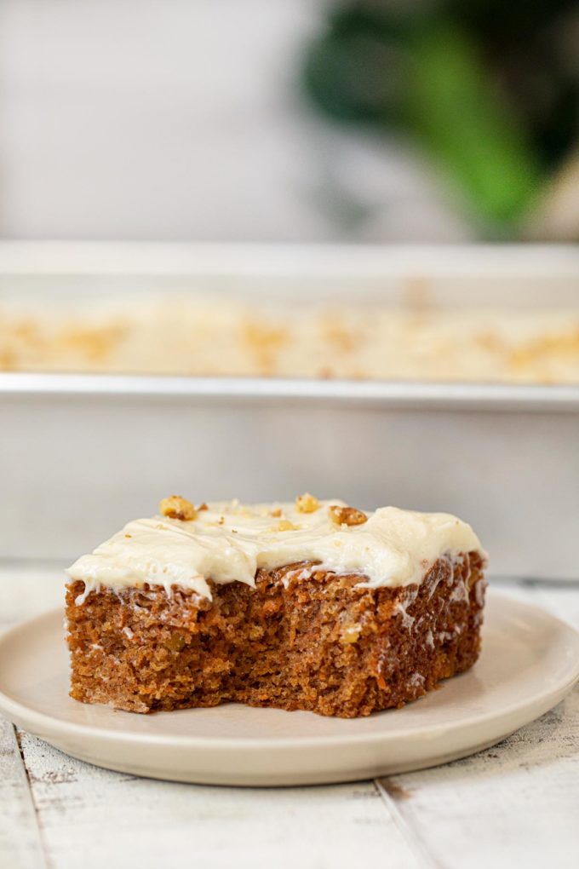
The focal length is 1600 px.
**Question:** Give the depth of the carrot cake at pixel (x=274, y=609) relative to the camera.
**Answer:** I'd say 38.7 centimetres.

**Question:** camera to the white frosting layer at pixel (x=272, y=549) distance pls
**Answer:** I'd estimate 38.7 centimetres.

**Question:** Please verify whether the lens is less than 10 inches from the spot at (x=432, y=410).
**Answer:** no

